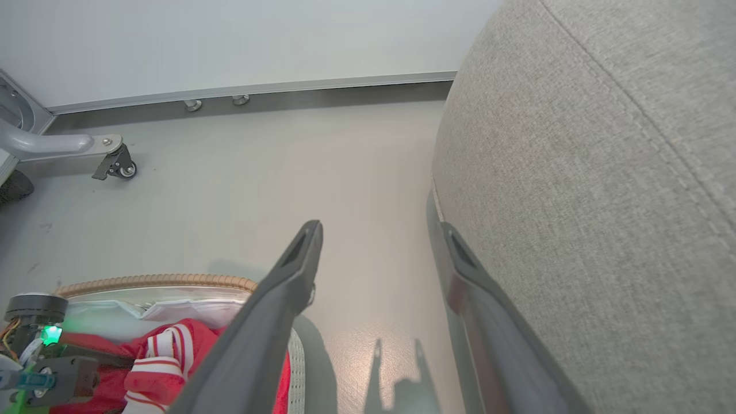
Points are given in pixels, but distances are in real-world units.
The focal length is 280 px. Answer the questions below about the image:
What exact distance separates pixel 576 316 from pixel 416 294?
0.906ft

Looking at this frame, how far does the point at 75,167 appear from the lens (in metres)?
0.557

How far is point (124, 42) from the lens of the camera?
1.480 feet

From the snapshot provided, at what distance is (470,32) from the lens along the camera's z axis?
471mm

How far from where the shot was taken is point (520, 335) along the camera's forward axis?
0.207 feet

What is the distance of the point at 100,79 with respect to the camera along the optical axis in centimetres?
50.5

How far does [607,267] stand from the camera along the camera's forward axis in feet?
0.386

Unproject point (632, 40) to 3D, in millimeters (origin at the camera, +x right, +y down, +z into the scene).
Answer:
(132, -83, 133)

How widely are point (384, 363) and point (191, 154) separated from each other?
1.723 feet

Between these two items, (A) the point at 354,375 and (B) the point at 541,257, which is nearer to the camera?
(B) the point at 541,257

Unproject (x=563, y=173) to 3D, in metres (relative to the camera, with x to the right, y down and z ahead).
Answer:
(0.099, -0.017, 0.141)

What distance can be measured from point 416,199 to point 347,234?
0.131 metres

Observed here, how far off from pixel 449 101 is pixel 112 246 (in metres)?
0.569

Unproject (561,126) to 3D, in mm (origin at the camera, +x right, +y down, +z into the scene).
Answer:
(102, -43, 146)

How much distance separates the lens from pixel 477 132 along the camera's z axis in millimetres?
214

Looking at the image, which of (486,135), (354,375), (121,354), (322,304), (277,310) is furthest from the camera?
(322,304)

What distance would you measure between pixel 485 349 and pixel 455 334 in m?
0.337

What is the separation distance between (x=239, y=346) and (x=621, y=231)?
0.146m

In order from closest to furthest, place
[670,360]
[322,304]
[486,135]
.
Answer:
1. [670,360]
2. [486,135]
3. [322,304]

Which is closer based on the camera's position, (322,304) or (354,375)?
(354,375)

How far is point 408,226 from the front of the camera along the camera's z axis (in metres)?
0.449

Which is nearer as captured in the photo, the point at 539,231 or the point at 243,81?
the point at 539,231

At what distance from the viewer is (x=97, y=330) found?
29.6 centimetres
